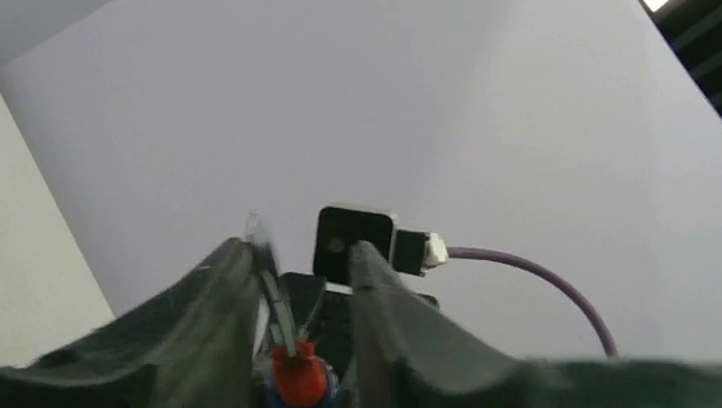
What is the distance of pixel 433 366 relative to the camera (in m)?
0.072

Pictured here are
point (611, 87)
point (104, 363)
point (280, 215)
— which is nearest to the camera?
point (104, 363)

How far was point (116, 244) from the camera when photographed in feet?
2.665

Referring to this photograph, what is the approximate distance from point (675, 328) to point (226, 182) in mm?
674

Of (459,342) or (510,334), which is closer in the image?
(459,342)

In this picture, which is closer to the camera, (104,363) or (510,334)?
(104,363)

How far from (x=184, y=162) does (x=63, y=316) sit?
0.288 meters

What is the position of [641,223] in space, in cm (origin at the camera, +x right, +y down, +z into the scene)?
(40.9, 2.8, 87.5)

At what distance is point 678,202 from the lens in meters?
0.888

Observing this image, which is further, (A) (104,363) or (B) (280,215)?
(B) (280,215)

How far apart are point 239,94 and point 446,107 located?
1.013 feet

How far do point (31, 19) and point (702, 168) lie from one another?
3.344 feet

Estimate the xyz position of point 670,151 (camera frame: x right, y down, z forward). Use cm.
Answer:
(46.3, -8.0, 89.4)

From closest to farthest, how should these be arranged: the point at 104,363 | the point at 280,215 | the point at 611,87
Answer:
the point at 104,363, the point at 280,215, the point at 611,87

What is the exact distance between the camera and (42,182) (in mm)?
773

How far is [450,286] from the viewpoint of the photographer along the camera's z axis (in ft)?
2.760

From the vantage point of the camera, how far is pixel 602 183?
876 millimetres

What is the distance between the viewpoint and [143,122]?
843mm

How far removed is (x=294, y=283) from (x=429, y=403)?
0.790 ft

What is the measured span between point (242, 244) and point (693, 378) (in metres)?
0.110

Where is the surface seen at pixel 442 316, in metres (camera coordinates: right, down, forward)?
(0.013, 0.018, 0.095)

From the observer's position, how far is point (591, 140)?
883 millimetres

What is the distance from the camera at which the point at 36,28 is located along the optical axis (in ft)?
2.701
